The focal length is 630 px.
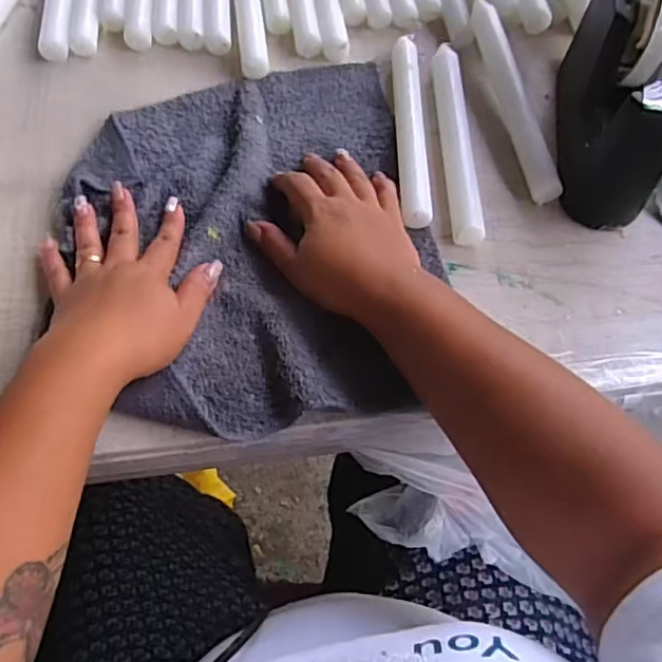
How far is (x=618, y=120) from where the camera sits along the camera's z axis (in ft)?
1.35

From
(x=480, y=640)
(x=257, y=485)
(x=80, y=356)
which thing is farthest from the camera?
(x=257, y=485)

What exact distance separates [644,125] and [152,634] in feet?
1.59

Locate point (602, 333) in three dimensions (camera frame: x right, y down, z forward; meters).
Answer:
(0.184, 0.003, 0.428)

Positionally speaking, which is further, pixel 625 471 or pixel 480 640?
pixel 625 471

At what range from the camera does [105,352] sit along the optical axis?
35.2 centimetres

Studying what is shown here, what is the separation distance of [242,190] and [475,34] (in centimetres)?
25.8

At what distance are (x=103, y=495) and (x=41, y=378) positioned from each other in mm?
242

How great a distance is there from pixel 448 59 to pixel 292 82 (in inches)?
5.15

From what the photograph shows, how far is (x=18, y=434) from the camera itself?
1.038 feet

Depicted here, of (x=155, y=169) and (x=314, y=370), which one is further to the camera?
(x=155, y=169)

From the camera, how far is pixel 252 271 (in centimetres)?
43.8

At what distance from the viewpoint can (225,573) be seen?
509 millimetres

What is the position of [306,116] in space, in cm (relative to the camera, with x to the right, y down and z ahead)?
(-2.0, -17.2, 52.0)

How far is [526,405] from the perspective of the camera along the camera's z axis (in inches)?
12.83

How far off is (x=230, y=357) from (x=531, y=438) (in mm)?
193

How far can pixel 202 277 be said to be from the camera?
421mm

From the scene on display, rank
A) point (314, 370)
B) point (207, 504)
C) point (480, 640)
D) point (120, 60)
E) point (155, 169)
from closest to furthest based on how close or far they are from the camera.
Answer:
point (480, 640) → point (314, 370) → point (155, 169) → point (120, 60) → point (207, 504)

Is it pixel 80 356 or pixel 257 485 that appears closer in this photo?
pixel 80 356

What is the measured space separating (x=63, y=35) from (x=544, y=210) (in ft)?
1.36

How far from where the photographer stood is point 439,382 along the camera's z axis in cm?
35.8

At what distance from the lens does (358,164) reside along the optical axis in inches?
18.99

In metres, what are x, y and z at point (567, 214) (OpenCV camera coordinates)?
(0.177, -0.085, 0.478)
